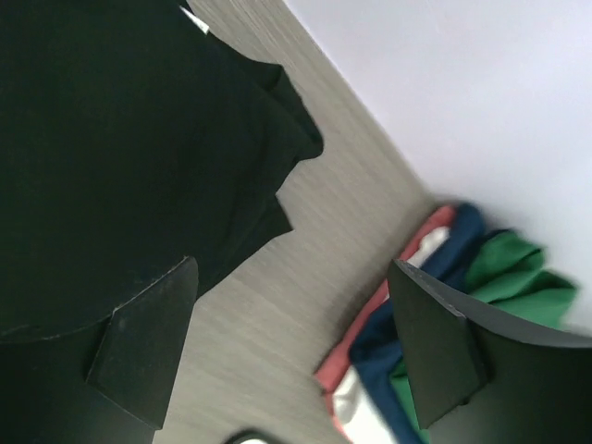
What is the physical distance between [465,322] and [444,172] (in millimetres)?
301

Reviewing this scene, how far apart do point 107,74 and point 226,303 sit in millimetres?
175

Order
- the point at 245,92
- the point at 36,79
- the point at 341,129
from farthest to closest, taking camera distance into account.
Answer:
1. the point at 341,129
2. the point at 245,92
3. the point at 36,79

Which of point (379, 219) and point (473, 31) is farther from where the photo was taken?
point (379, 219)

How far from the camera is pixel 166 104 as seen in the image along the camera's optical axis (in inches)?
9.48

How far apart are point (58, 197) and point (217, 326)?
0.456 feet

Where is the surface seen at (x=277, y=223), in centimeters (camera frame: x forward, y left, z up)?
(28.1, 1.5, -0.1)

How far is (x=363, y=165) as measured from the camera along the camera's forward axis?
33.6 cm

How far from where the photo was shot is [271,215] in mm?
276

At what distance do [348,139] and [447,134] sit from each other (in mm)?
84

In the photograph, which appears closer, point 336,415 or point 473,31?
point 473,31

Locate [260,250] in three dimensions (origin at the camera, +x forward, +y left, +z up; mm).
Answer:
(289, 29, -23)

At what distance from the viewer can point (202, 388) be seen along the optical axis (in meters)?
0.271

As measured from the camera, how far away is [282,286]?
0.300 metres

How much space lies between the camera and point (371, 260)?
0.344 meters

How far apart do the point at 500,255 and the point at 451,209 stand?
68mm

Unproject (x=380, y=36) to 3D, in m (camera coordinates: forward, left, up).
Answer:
(0.267, -0.062, 0.137)

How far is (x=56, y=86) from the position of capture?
211 mm

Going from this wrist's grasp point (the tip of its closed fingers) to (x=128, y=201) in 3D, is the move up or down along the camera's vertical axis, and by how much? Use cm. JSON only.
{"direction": "up", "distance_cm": 3.1}

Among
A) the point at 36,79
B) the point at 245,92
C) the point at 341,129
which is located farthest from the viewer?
the point at 341,129

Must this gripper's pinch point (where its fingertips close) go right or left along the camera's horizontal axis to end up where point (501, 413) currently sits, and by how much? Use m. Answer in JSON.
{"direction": "right", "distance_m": 0.042}

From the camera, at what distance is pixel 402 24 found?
24.6cm

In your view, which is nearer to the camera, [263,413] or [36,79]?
[36,79]

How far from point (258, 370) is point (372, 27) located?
0.915 ft

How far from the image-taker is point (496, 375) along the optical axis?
6.9 centimetres

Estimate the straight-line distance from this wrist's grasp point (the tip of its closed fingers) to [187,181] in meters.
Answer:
0.133

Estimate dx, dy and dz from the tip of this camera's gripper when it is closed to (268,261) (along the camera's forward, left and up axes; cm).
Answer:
(14.4, 2.0, -1.4)
